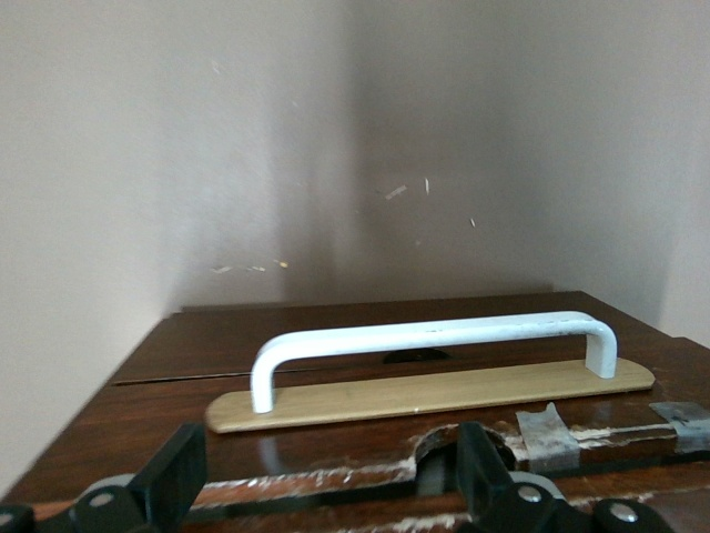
For the fingertips to meet the handle, what sideways, vertical and forward/back shift is required?
(A) 0 centimetres right, then 3 centimetres up, then 2 centimetres forward
(B) 0 centimetres right, then 3 centimetres down, then 2 centimetres forward
(A)

